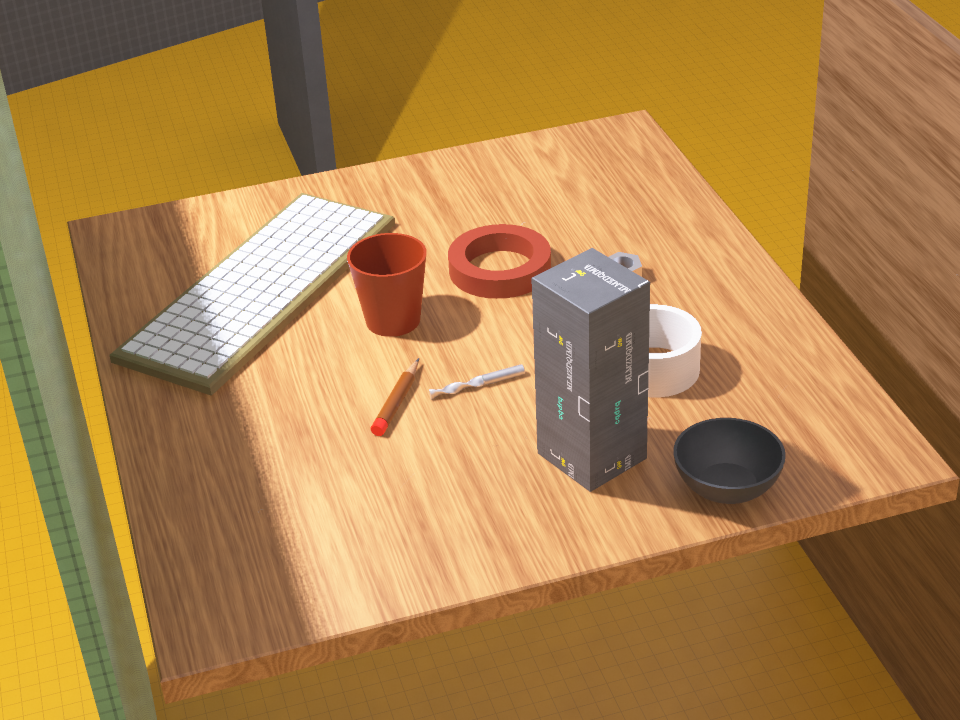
The photo places the cup located at column 391, row 293 at a depth of 5.5 ft.
The front-to-back separation from the spot at column 291, row 416 back to the spot at column 924, row 578 is 1.8 ft.
The range from the camera to the bowl located at column 729, row 459 is 5.0 ft.
Looking through the camera, the keyboard located at column 250, row 294 is about 5.8 ft away.
The distance separating the bowl located at column 729, row 459 and the spot at column 261, row 301 is roughly 1.8 ft.
From the lens, the spot at column 261, row 301 is about 5.8 ft away.
